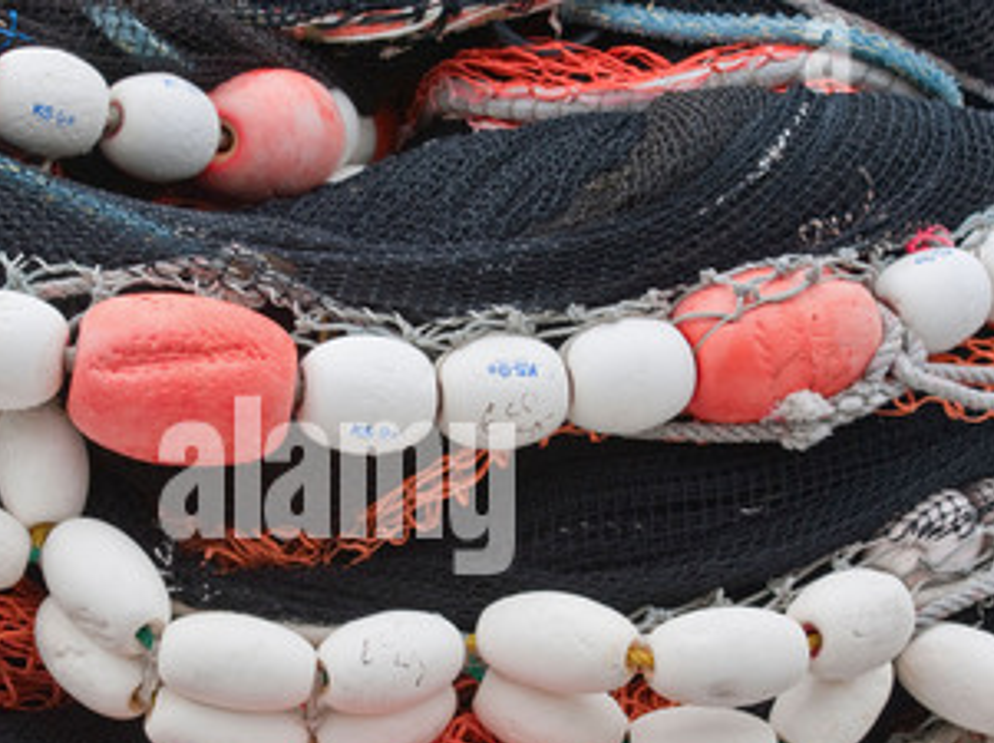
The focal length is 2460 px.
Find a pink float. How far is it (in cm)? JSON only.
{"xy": [183, 381], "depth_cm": 209.7}
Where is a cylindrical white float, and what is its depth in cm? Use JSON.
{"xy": [226, 738], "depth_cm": 217.8}
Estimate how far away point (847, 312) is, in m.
2.217
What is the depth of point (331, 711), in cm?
221.8
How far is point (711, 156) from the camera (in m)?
2.279
